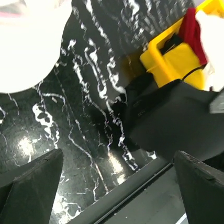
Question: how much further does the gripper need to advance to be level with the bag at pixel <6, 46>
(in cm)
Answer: 14.8 centimetres

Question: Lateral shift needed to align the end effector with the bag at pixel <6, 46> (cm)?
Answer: 13.7 centimetres left

